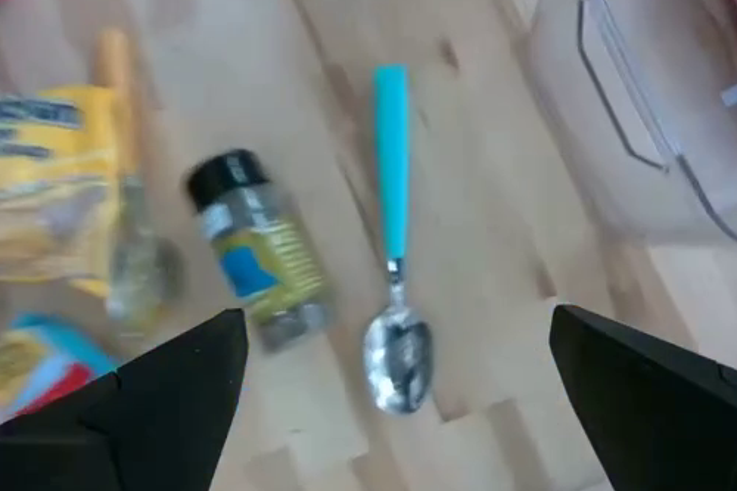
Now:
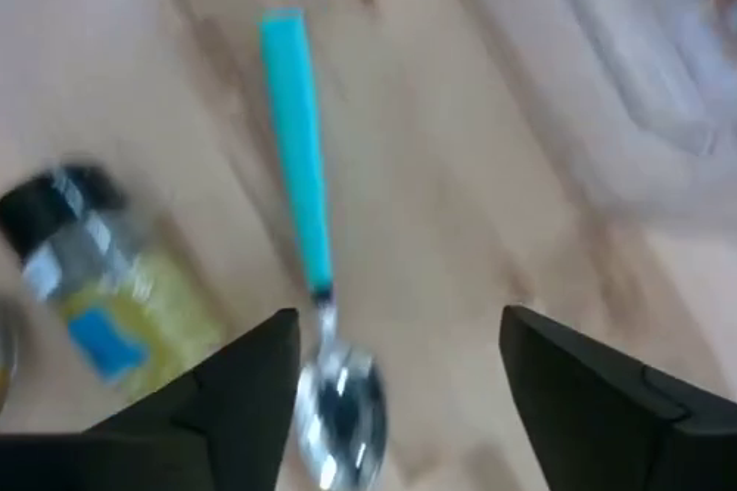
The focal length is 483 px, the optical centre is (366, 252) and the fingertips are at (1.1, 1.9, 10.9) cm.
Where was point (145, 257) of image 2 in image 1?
[279, 220]
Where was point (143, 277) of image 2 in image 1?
[276, 233]
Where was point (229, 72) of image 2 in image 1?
[347, 105]
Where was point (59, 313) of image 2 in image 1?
[217, 248]
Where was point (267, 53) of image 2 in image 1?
[378, 92]
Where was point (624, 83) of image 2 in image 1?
[625, 134]
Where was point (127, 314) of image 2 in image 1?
[263, 255]
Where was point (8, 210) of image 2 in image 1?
[196, 176]
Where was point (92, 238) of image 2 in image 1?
[247, 201]
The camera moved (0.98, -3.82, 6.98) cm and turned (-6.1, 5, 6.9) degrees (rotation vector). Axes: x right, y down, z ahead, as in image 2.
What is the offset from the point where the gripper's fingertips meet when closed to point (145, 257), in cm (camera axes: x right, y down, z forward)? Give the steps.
Match in image 1: (279, 220)
Lens distortion: small
With the camera's turn undone = (279, 220) rotated by (6.1, -5, -6.9) degrees = (227, 180)
Disparity in x = 227 - 145 = 82 px
Pixels from centre = 227 - 366 = -139 px
Depth = (focal length * move right - pixels from centre * move ahead) / disparity = (483 * 0.98 - (-139) * 6.98) / 82 = (473.34 - (-970.22)) / 82 = 1443.56 / 82 = 17.6 cm
Right of the camera = (x - centre x) * depth / focal length = (145 - 366) * 17.6 / 483 = -8.1 cm
Down from the camera = (y - centre y) * depth / focal length = (257 - 252) * 17.6 / 483 = 0.2 cm
Offset = (right, down, depth) - fingertips = (-8.1, 0.2, 17.6) - (1.1, 1.9, 10.9) = (-9.2, -1.7, 6.7) cm
Is that point where the fingertips would close? no
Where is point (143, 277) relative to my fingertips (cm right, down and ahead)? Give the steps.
Match in image 1: (276, 233)
Lens distortion: small
With the camera's turn undone = (276, 233) rotated by (6.1, -5, -6.9) degrees = (226, 194)
Disparity in x = 226 - 143 = 83 px
Pixels from centre = 226 - 366 = -140 px
Depth = (focal length * move right - pixels from centre * move ahead) / disparity = (483 * 0.98 - (-140) * 6.98) / 83 = (473.34 - (-977.2)) / 83 = 1450.54 / 83 = 17.5 cm
Right of the camera = (x - centre x) * depth / focal length = (143 - 366) * 17.5 / 483 = -8.1 cm
Down from the camera = (y - centre y) * depth / focal length = (277 - 252) * 17.5 / 483 = 0.9 cm
Offset = (right, down, depth) - fingertips = (-8.1, 0.9, 17.5) - (1.1, 1.9, 10.9) = (-9.2, -1.0, 6.6) cm
Is that point where the fingertips would close? no
